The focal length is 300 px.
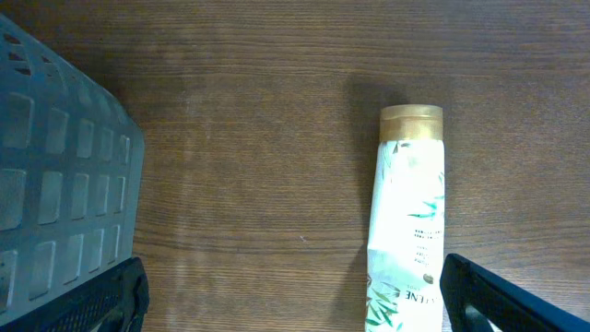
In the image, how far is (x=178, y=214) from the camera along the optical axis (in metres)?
0.27

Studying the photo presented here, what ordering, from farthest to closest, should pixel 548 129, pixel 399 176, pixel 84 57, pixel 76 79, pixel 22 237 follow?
1. pixel 84 57
2. pixel 548 129
3. pixel 399 176
4. pixel 76 79
5. pixel 22 237

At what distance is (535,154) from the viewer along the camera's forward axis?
263 millimetres

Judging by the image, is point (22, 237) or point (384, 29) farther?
point (384, 29)

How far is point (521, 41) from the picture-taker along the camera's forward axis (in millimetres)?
272

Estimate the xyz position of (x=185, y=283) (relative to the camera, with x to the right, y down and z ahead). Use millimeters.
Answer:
(-99, 105, 267)

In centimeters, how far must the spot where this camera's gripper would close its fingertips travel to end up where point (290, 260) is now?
17.6

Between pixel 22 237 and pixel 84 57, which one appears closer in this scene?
pixel 22 237

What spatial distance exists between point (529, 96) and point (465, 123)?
64 mm

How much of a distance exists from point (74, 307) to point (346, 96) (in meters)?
0.25

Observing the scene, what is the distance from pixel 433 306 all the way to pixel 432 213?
0.228ft

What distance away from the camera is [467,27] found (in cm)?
27.6

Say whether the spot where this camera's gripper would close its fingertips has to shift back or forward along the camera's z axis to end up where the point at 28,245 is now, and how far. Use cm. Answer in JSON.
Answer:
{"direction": "forward", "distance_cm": 4.7}

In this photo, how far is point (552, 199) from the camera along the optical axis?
0.26 metres

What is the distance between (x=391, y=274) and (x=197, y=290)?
0.17 m

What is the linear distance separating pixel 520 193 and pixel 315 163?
0.18m

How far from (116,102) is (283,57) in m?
0.15

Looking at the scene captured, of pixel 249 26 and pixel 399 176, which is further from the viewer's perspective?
pixel 249 26

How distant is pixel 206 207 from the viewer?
0.27 metres

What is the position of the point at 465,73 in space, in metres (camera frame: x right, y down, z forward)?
(0.155, -0.086, 0.272)

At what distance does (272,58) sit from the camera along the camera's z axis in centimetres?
28.2

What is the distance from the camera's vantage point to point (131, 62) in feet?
0.94

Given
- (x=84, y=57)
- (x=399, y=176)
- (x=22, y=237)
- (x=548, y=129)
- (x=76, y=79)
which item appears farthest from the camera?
(x=84, y=57)

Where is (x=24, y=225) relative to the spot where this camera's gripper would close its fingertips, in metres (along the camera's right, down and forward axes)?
(-0.126, -0.006, 0.043)

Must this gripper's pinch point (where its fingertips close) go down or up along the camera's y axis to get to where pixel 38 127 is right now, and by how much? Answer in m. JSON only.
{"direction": "up", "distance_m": 0.053}

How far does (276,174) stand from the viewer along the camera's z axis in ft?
0.89

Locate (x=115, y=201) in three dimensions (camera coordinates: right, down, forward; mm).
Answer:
(-138, 27, 228)
